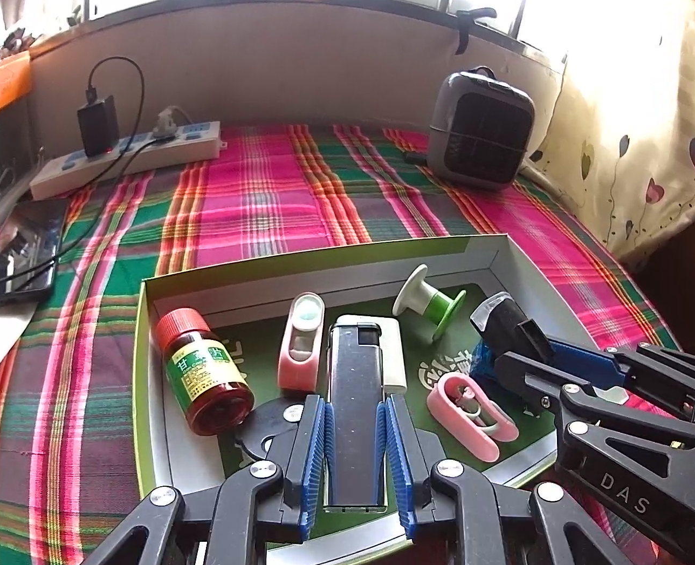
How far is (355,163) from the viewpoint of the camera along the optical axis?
1.192 feet

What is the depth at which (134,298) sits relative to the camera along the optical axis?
181 millimetres

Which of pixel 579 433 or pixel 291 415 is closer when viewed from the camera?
pixel 579 433

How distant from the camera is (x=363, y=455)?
10.5cm

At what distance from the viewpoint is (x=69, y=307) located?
6.63 inches

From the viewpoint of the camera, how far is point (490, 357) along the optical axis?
0.165m

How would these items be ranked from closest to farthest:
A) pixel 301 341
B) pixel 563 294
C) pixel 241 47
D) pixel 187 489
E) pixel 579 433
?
1. pixel 579 433
2. pixel 187 489
3. pixel 301 341
4. pixel 563 294
5. pixel 241 47

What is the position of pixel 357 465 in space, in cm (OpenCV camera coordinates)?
(0.3, 6.3, 10.2)

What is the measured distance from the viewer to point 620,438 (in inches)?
2.76

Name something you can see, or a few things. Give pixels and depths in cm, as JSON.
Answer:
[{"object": "shallow open box", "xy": [299, 263], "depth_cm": 18.0}, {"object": "plaid cloth", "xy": [256, 206], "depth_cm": 26.3}, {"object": "pink oblong case", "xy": [302, 349], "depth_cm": 15.0}, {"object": "red-capped brown bottle", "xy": [205, 374], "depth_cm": 12.0}]

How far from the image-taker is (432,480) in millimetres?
70

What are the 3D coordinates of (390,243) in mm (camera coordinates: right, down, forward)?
(25, -23, 195)

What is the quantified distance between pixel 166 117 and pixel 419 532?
43.6 cm

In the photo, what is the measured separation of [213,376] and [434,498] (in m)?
0.093

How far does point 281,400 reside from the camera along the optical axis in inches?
5.48

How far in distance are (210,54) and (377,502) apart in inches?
20.85

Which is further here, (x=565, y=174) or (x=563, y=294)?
(x=565, y=174)

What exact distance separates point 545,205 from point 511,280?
0.810ft
